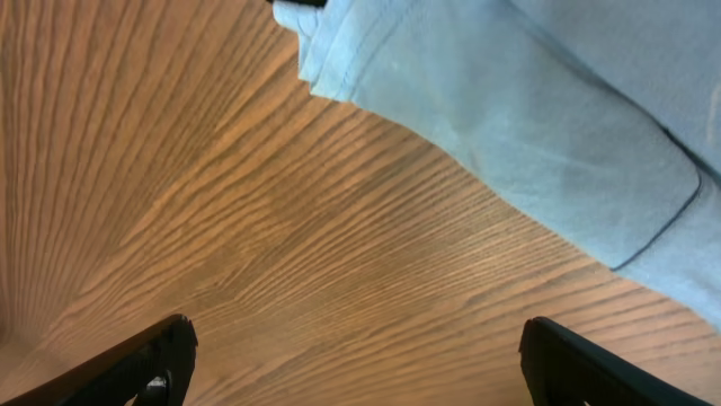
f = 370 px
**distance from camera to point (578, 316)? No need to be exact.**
20 centimeters

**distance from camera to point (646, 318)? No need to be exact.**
18 centimeters

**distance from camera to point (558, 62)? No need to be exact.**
11 centimeters

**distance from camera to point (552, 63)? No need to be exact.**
11 centimeters

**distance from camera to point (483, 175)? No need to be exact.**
15 centimeters

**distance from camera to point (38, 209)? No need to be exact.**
31 centimeters

